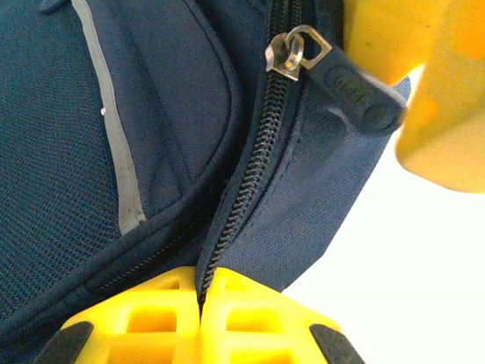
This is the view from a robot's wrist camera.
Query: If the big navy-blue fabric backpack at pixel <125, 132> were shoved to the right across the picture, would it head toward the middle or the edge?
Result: the middle
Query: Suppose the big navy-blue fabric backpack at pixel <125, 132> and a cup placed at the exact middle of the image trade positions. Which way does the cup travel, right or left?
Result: left
